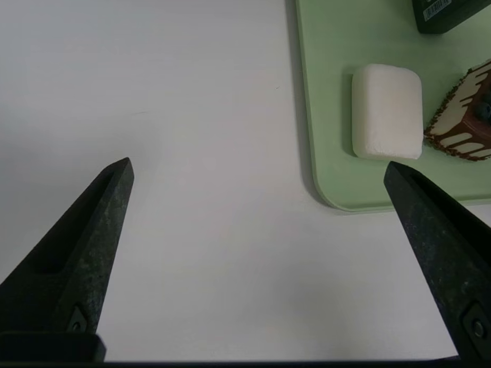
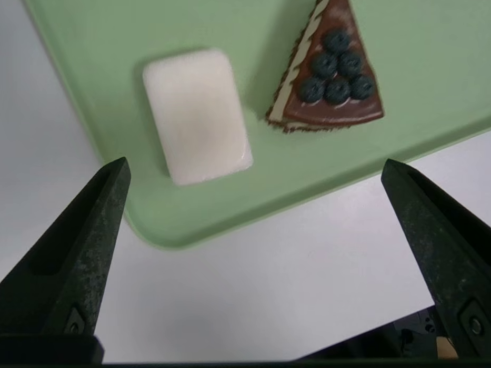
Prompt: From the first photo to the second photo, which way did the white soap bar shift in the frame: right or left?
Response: left

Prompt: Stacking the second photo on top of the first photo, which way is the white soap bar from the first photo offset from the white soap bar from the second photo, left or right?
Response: right

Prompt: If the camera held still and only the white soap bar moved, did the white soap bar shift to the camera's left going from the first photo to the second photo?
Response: yes

